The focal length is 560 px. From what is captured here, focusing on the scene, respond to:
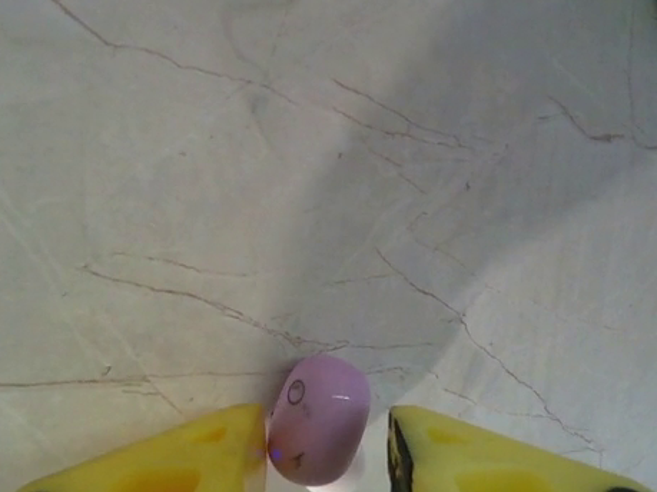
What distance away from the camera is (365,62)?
0.095 metres

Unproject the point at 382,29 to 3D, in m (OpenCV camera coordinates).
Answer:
(0.009, -0.037, 0.095)

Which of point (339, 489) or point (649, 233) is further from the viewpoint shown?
point (649, 233)

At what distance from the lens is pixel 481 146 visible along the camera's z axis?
0.113 meters

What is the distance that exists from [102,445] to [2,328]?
2.4 centimetres

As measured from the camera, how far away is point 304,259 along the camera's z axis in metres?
0.098

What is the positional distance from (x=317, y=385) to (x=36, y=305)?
0.044 m

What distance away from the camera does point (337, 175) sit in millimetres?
97

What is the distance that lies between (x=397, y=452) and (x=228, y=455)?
2.5 cm

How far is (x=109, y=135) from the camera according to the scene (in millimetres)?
77

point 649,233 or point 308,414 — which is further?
point 649,233

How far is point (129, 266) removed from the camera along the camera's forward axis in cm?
8.3

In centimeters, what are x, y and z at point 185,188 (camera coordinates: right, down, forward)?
(-2.2, -0.9, 8.4)

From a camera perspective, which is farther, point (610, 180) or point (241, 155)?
point (610, 180)

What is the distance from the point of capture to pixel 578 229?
0.442ft

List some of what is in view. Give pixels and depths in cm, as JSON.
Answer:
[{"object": "pinkish-purple earbud", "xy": [321, 426], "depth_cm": 8.9}]

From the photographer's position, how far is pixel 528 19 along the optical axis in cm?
11.2

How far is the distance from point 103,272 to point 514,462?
61mm
